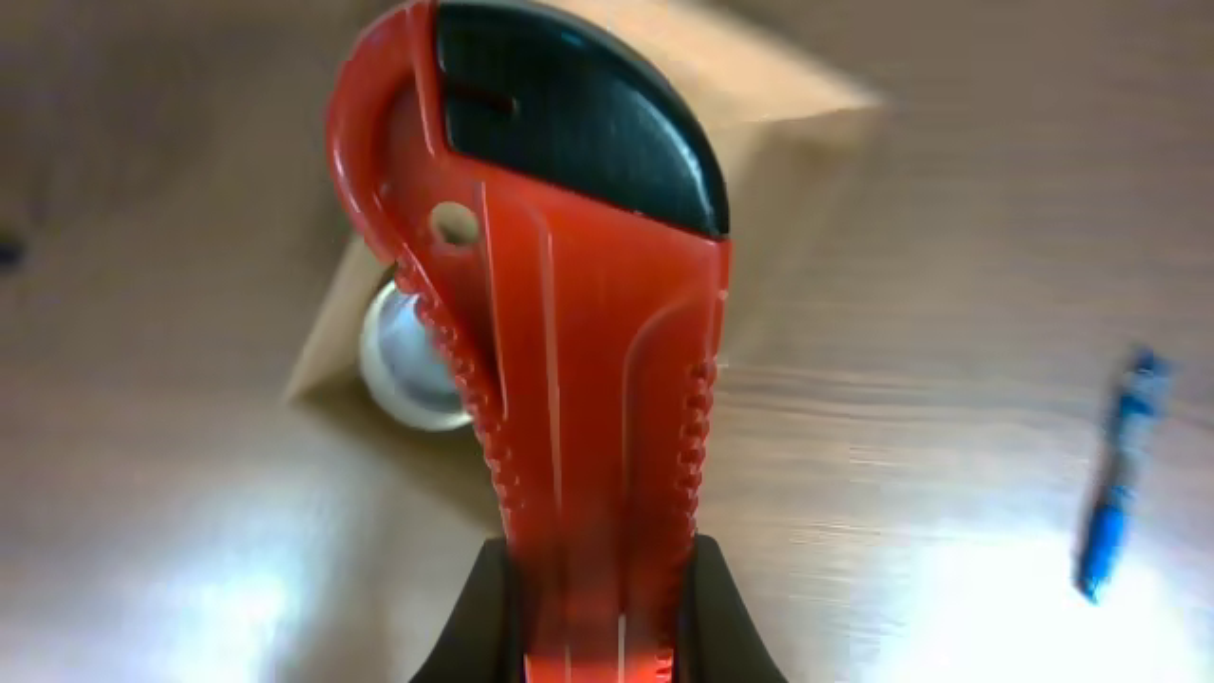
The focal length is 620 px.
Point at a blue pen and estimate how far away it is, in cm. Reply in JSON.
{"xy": [1135, 416], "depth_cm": 34.1}
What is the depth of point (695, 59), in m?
0.373
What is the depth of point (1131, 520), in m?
0.346
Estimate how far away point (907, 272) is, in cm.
35.9
